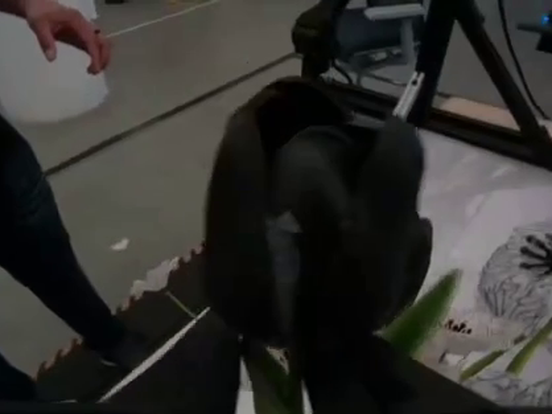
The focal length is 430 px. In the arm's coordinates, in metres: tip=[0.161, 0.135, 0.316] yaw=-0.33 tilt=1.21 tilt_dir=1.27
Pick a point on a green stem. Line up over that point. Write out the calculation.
Green stem: pixel (270, 396)
Spot straight below the gripper: (273, 313)
Error right in the picture ≈ -0.001 m
Error up in the picture ≈ -0.017 m
Picture right, in the arm's axes = (cos(yaw), sin(yaw)) = (cos(-0.33), sin(-0.33)) = (0.946, -0.324)
Picture up, in the arm's axes = (-sin(yaw), cos(yaw)) = (0.324, 0.946)
Move = error right * picture right + error up * picture up = -0.001 * (0.946, -0.324) + (-0.017) * (0.324, 0.946) = (-0.006, -0.016) m
Goal = tip + move = (0.161, 0.135) + (-0.006, -0.016) = (0.155, 0.119) m
Length of the move = sqrt((-0.006)^2 + (-0.016)^2) = 0.017 m
Lined up already (within 0.02 m)? 0.017 < 0.02, so yes
